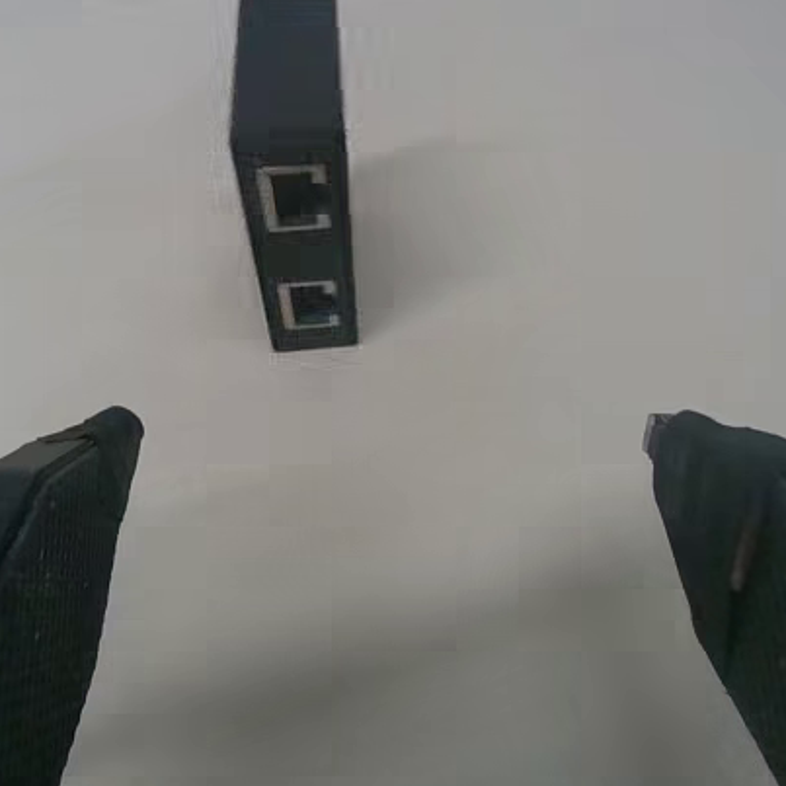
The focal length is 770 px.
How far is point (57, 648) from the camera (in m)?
0.073
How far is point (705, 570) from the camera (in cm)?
8.4
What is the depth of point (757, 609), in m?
0.073
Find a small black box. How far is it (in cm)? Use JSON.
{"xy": [289, 157], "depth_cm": 12.1}
